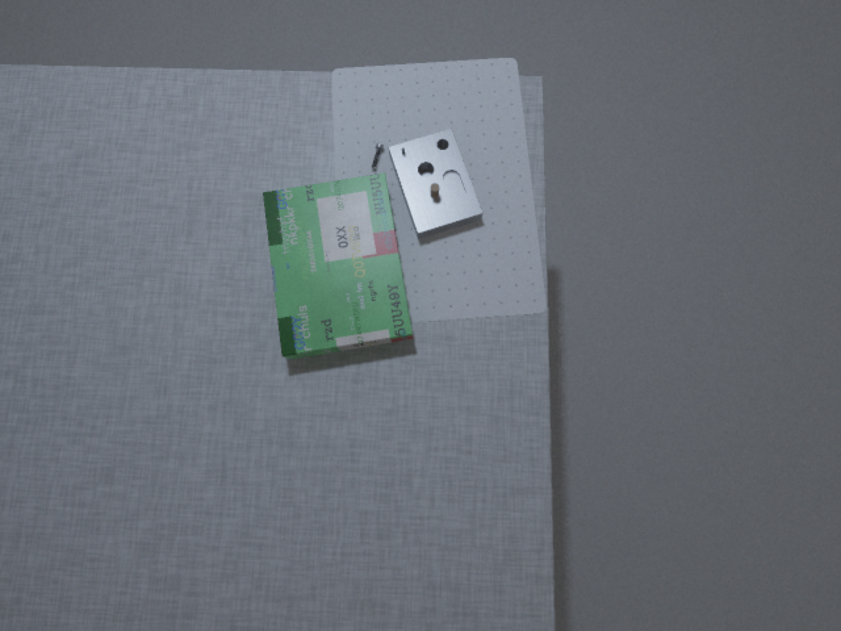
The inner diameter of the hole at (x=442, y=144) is 0.7 in.
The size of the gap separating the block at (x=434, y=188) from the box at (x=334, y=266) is 0.6 in.
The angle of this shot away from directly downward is 11°.
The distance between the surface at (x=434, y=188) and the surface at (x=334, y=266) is 6.4 in.
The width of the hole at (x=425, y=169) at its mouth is 0.9 in.
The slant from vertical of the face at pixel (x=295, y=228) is 90°.
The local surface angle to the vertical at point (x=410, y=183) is 89°.
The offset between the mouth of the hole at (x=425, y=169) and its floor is 0.8 in.
